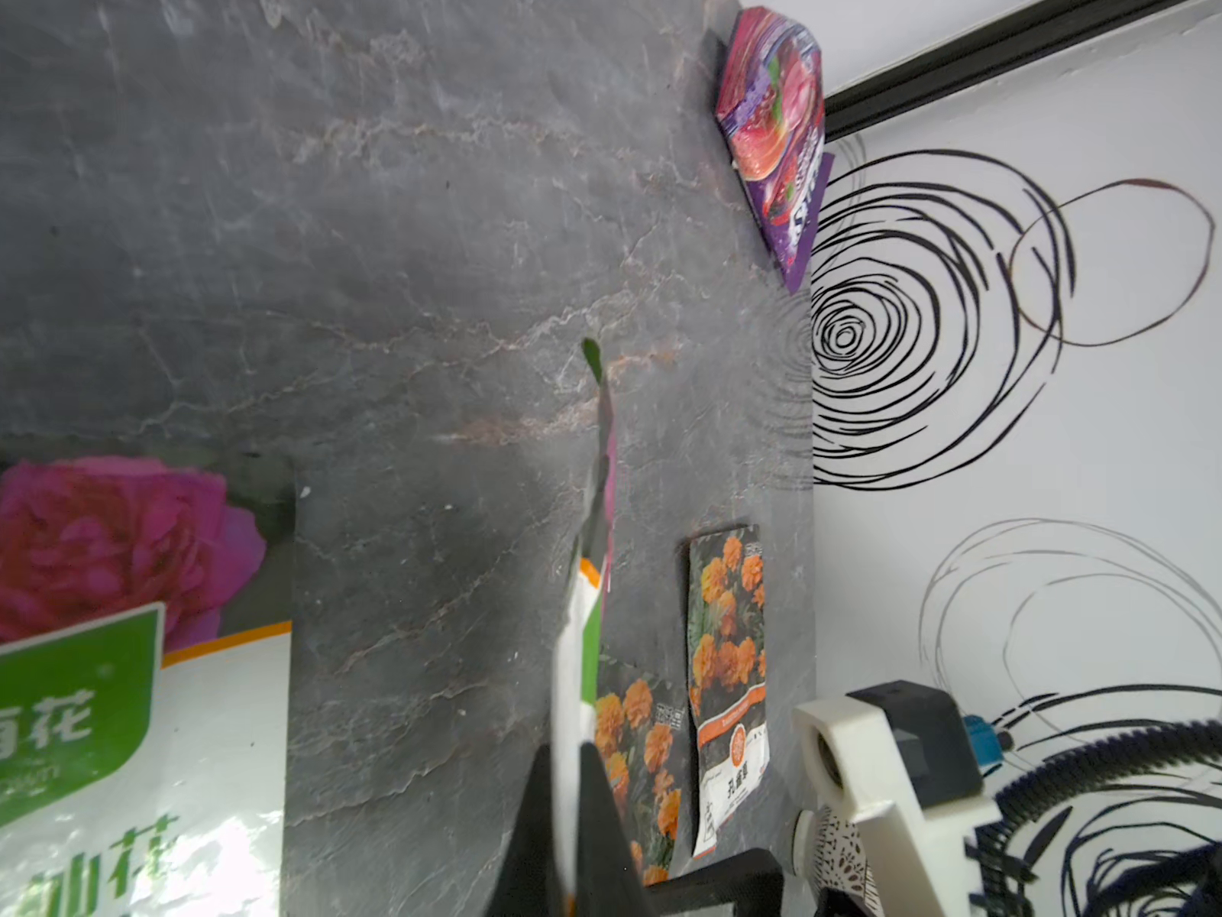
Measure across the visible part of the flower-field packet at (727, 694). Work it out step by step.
Physical span: about 17.3 cm
Edges: (723, 533), (731, 814)
Span in the image = sqrt((731 - 723)^2 + (814 - 533)^2) = 281 px
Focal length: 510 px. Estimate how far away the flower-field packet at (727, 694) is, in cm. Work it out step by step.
Depth = focal length * physical span / span in the image = 510 * 17.3 / 281 = 31.4 cm
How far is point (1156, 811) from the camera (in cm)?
38.6
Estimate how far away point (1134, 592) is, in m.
0.398
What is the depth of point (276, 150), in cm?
13.4
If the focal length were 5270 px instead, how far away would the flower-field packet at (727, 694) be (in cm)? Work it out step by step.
Depth = focal length * physical span / span in the image = 5270 * 17.3 / 281 = 324.5 cm
